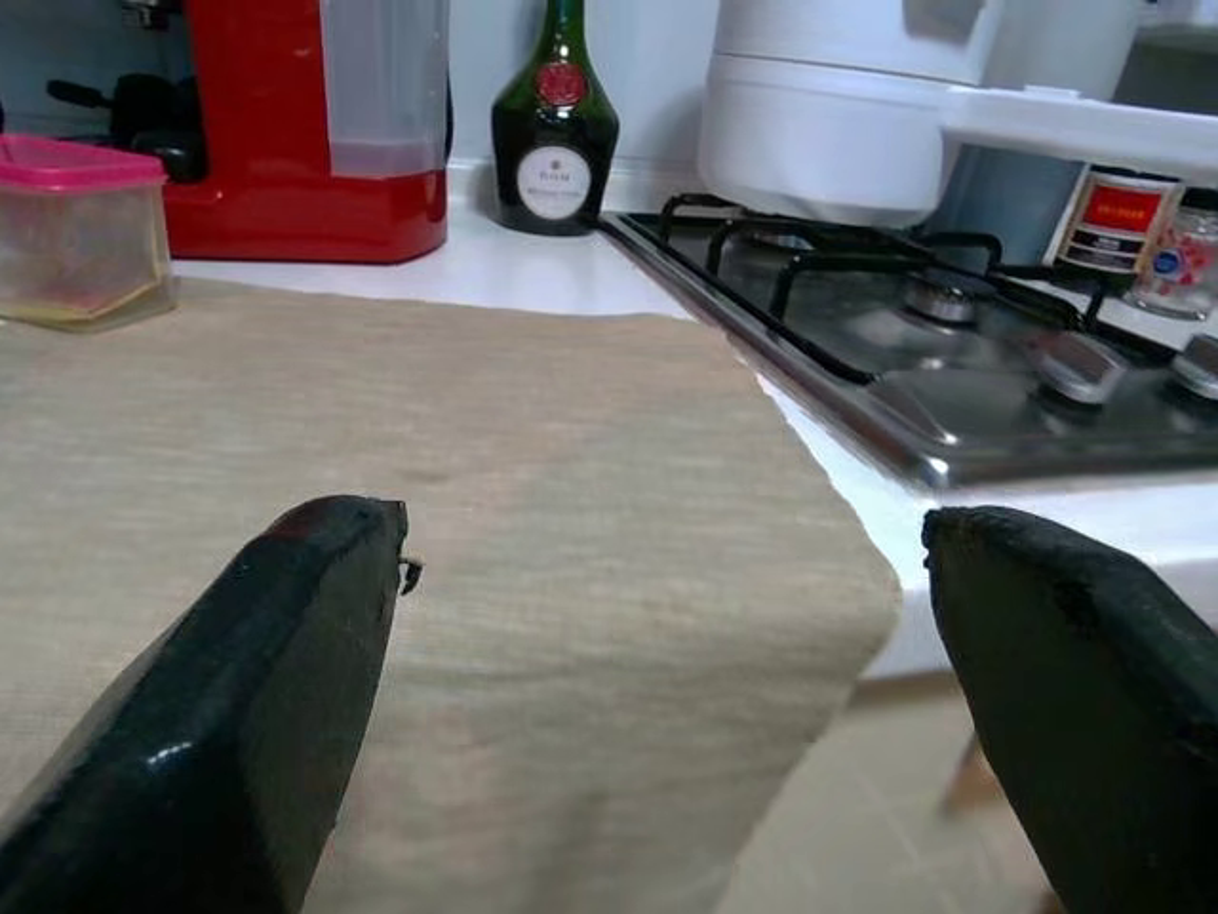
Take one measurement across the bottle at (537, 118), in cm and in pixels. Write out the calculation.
Real size ≈ 9.8 cm
Edge pixels: (491, 118), (617, 118)
Size in pixels = 617 − 491 = 126 px
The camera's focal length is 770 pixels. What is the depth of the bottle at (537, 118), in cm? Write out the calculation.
Depth = focal length × real size / size in pixels = 770 × 9.8 / 126 = 59.9 cm
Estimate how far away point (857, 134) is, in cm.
50.0
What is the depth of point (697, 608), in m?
0.20
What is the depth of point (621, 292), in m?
0.49
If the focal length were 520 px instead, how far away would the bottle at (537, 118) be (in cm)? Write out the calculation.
Depth = focal length × real size / size in pixels = 520 × 9.8 / 126 = 40.4 cm
